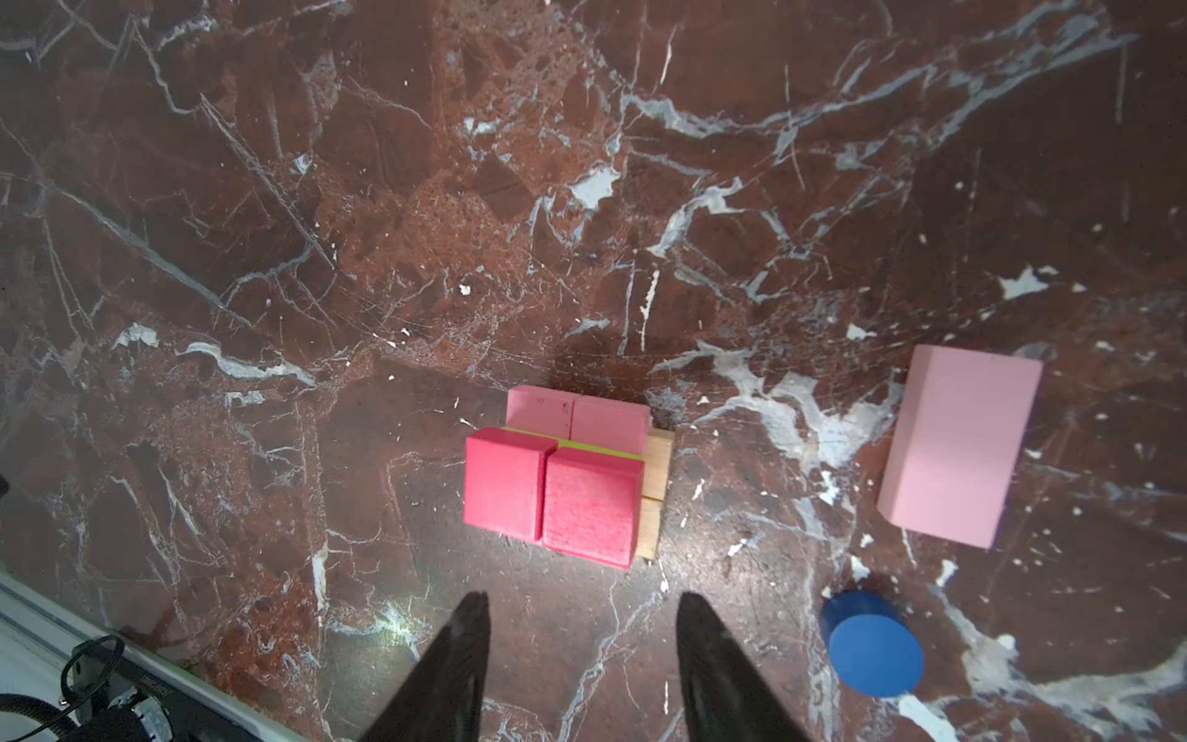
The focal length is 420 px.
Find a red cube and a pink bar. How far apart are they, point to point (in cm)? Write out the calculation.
Red cube: pixel (591, 483), depth ≈ 13.4 cm
Pink bar: pixel (970, 392), depth ≈ 13.7 cm
Offset across the image ≈ 12.8 cm
Depth offset = 13.7 − 13.4 = 0.3 cm
Straight-line distance = √(offset across the image² + depth offset²) = √(12.8² + 0.3²) = 12.8 cm
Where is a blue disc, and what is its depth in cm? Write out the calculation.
Location: (875, 653)
Opposite edges: (868, 613), (884, 696)
Span in pixels = √((884 − 868)² + (696 − 613)²) = 85 px
True span ≈ 2.9 cm
Distance = focal length × true span / span in pixels = 420 × 2.9 / 85 = 14.3 cm
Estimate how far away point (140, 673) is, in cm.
32.5
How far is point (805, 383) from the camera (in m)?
0.166
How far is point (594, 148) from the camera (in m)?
0.183
